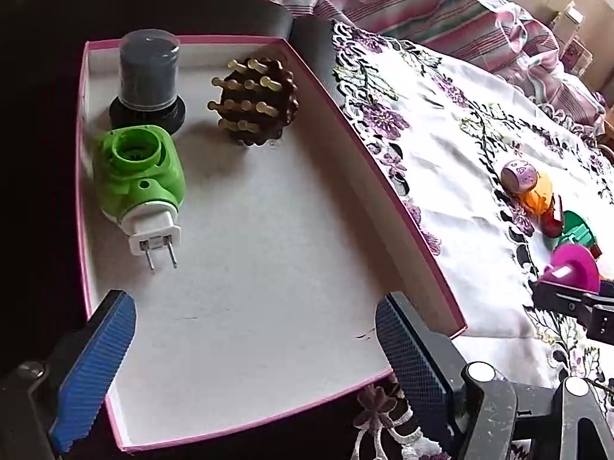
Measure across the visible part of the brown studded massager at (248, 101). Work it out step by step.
Physical size ~ 6.3 cm
Endpoints: (207, 106), (296, 97)
Size in pixels = sqrt((296 - 207)**2 + (106 - 97)**2) = 89 px
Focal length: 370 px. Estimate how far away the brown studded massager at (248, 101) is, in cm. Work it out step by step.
Distance from the camera = focal length * physical size / size in pixels = 370 * 6.3 / 89 = 26.2 cm
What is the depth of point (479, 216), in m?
0.300
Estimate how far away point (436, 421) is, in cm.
6.5
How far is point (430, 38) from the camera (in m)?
0.624
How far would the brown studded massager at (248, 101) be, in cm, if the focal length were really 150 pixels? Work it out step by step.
Distance from the camera = focal length * physical size / size in pixels = 150 * 6.3 / 89 = 10.6 cm
